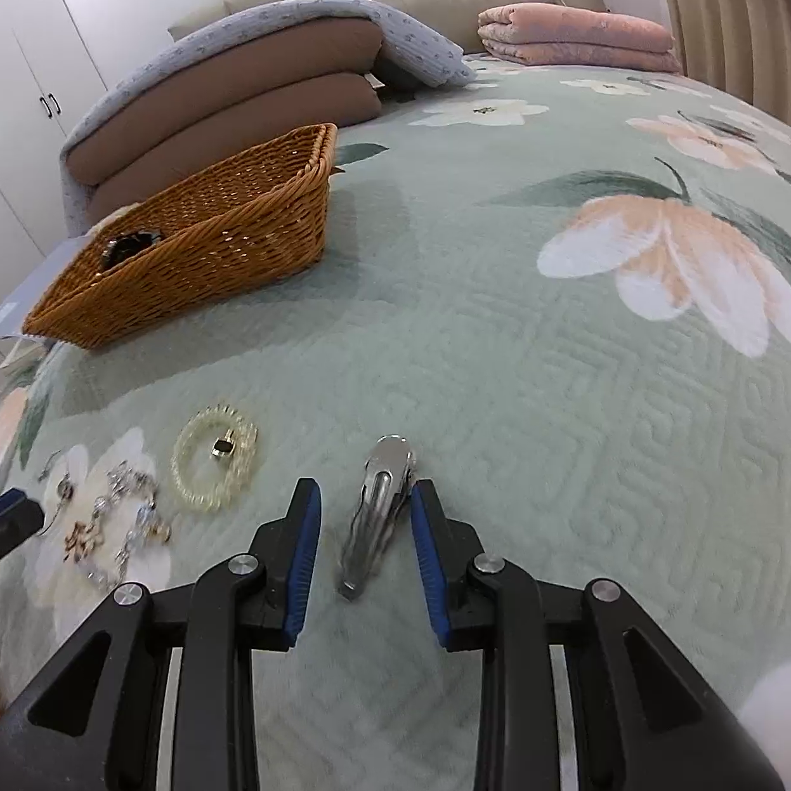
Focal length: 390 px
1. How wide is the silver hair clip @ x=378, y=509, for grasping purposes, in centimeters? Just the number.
1.3
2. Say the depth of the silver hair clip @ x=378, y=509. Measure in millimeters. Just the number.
117
